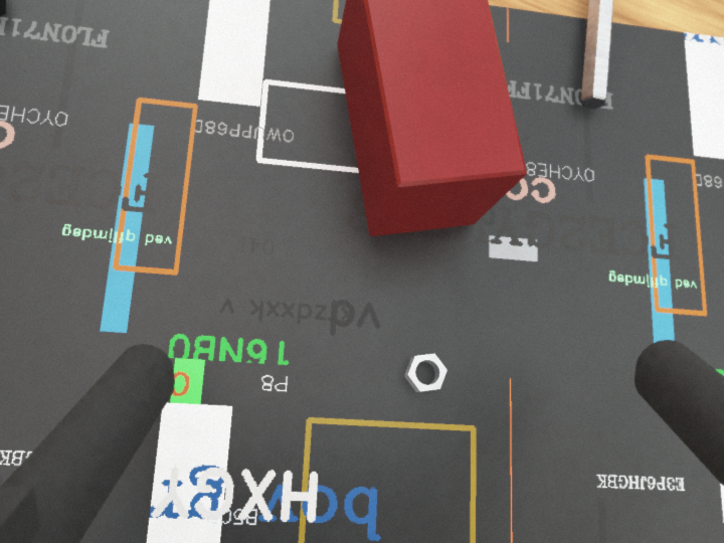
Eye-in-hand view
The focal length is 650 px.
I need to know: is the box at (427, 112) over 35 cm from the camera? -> No.
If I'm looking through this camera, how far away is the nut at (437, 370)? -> About 17.9 cm.
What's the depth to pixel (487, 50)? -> About 16.0 cm.
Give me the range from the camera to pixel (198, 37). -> About 19.5 cm.
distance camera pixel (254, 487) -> About 16.8 cm.
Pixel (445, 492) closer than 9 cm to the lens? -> No.
